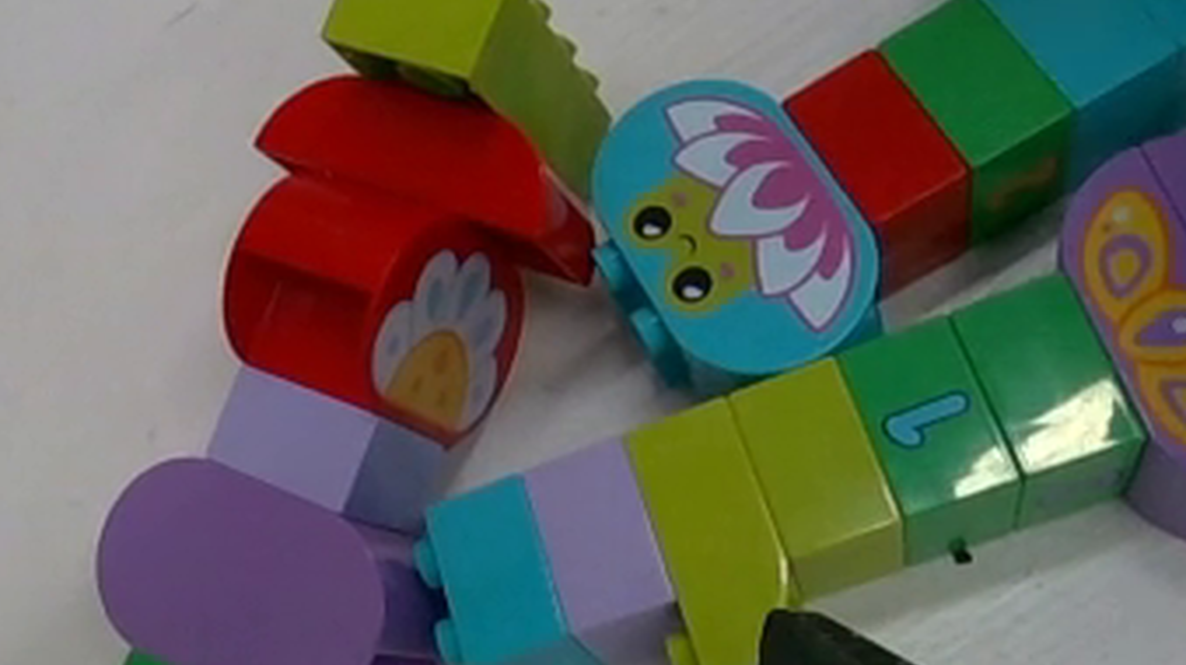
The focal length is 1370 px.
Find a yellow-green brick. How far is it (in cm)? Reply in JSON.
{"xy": [830, 505], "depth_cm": 22.3}
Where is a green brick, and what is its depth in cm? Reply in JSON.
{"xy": [1002, 113], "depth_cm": 23.4}
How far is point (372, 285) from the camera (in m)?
0.235
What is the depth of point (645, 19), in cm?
30.1
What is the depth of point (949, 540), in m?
0.233
